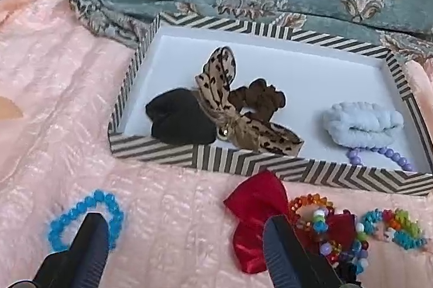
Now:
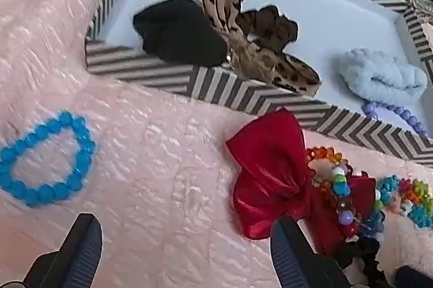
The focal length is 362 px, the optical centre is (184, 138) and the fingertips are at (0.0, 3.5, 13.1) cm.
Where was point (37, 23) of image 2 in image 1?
[68, 121]
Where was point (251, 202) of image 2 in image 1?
[248, 245]
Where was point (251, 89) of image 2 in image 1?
[241, 157]
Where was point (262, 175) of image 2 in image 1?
[255, 224]
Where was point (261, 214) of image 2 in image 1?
[255, 253]
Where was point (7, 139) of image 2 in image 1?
[55, 214]
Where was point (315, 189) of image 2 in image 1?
[300, 230]
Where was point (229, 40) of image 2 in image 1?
[223, 118]
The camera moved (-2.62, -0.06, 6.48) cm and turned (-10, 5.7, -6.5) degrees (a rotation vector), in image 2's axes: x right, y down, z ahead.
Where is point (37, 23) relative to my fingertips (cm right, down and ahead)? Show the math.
Same point in image 1: (68, 121)
Lens distortion: too large to triangulate
Depth by eye ≈ 25.0 cm
Right of the camera ≈ -11.2 cm
Down from the camera ≈ -8.8 cm
Offset = (right, down, depth) - fingertips = (-11.2, -8.8, 25.0) - (0.0, 3.5, 13.1) = (-11.2, -12.3, 11.9) cm
Between the fingers? no
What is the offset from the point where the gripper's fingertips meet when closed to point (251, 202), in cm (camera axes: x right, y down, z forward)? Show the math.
Same point in image 1: (248, 245)
Lens distortion: small
Without the rotation = (248, 245) rotated by (10, -5.7, 6.5) degrees = (201, 183)
Parallax in x = 201 - 251 = -50 px
Pixels from centre = 201 - 184 = 17 px
Depth = (focal length · move right - pixels from centre · move ahead) / parallax = (362 · (-2.62) - 17 · 6.48) / (-50) = (-948.44 - 110.16) / (-50) = -1058.6 / (-50) = 21.2 cm
Right of the camera = (x - centre x) · depth / focal length = (251 - 184) · 21.2 / 362 = 3.9 cm
Down from the camera = (y - centre y) · depth / focal length = (202 - 138) · 21.2 / 362 = 3.7 cm
Offset = (right, down, depth) - fingertips = (3.9, 3.7, 21.2) - (0.0, 3.5, 13.1) = (3.9, 0.2, 8.1) cm
Between the fingers? no
